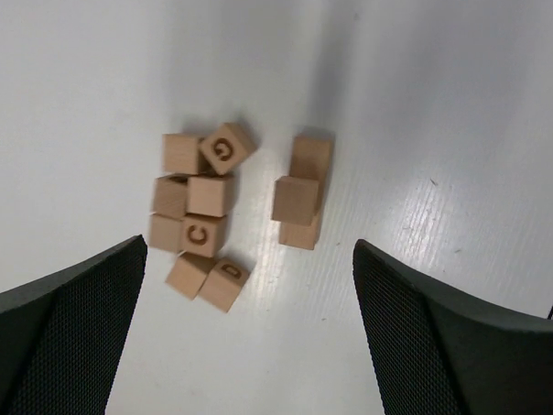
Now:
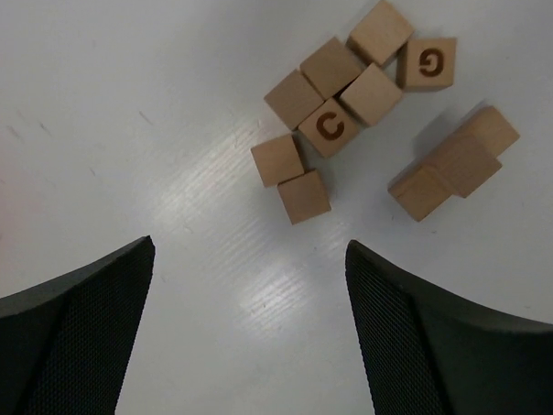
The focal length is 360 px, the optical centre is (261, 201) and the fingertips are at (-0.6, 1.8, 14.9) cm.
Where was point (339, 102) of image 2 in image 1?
[190, 216]
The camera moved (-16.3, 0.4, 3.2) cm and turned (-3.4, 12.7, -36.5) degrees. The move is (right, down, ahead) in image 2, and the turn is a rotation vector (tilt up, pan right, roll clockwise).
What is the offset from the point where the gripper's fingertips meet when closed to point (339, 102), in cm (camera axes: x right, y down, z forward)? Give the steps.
Match in image 1: (190, 216)
Lens distortion: small
Without the rotation = (190, 216) rotated by (3.4, -12.7, 36.5) degrees = (119, 122)
Disparity in x = 119 - 339 = -220 px
Pixels from centre = 119 - 261 = -142 px
Depth = (focal length × move right - pixels from centre × move ahead) / disparity = (360 × (-16.3) - (-142) × 3.2) / (-220) = (-5868 - (-454.4)) / (-220) = -5413.6 / (-220) = 24.6 cm
Right of the camera = (x - centre x) × depth / focal length = (339 - 261) × 24.6 / 360 = 5.3 cm
Down from the camera = (y - centre y) × depth / focal length = (102 - 201) × 24.6 / 360 = -6.8 cm
Offset = (right, down, depth) - fingertips = (5.3, -6.8, 24.6) - (-0.6, 1.8, 14.9) = (5.9, -8.6, 9.7) cm
Would closing now pinch that exact spot? no
